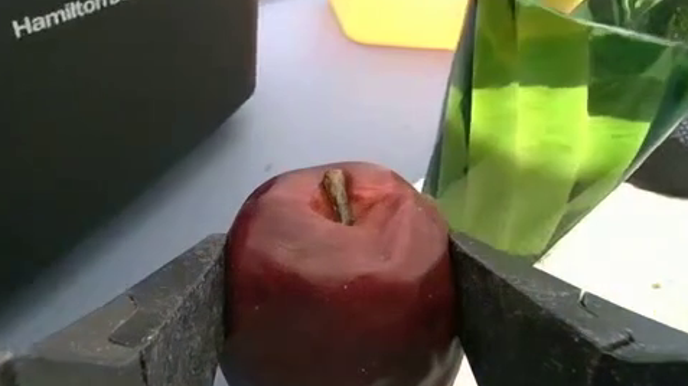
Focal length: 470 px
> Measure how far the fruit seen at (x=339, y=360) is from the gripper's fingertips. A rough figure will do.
approximately 25 mm
